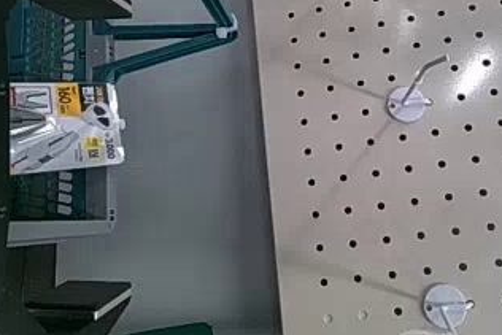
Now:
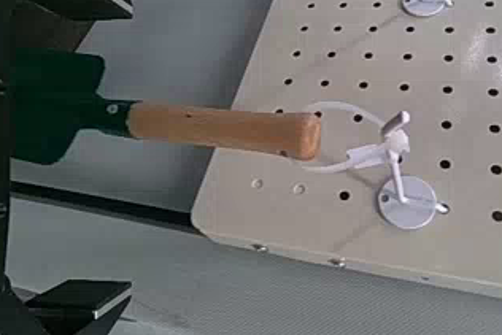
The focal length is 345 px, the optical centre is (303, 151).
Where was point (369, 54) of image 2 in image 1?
[376, 172]
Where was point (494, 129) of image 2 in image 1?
[491, 226]
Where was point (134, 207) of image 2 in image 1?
out of view
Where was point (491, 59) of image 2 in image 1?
[475, 159]
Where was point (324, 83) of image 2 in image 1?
[347, 210]
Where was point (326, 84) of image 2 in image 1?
[350, 211]
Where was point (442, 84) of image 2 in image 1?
[443, 193]
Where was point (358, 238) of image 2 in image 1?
out of view
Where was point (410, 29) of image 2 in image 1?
[403, 137]
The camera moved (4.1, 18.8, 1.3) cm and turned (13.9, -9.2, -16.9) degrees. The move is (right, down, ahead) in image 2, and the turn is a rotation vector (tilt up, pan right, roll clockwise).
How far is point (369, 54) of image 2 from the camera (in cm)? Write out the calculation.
Same point in image 1: (376, 172)
Lens distortion: small
With the camera's turn undone = (376, 172) rotated by (-13.9, 9.2, 16.9) degrees = (418, 293)
Shift in y = 293 − 54 = 239 px
Pixels from centre = 293 − 151 = 142 px
Depth = (focal length × move down − pixels from centre × move ahead) / shift = (345 × 18.8 − 142 × 1.3) / 239 = (6486 − 184.6) / 239 = 6301.4 / 239 = 26.4 cm
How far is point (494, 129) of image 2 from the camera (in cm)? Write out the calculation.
Same point in image 1: (491, 226)
Lens distortion: small
With the camera's turn undone = (491, 226) rotated by (-13.9, 9.2, 16.9) degrees = (546, 410)
Shift in y = 410 − 129 = 281 px
Pixels from centre = 410 − 151 = 259 px
Depth = (focal length × move down − pixels from centre × move ahead) / shift = (345 × 18.8 − 259 × 1.3) / 281 = (6486 − 336.7) / 281 = 6149.3 / 281 = 21.9 cm
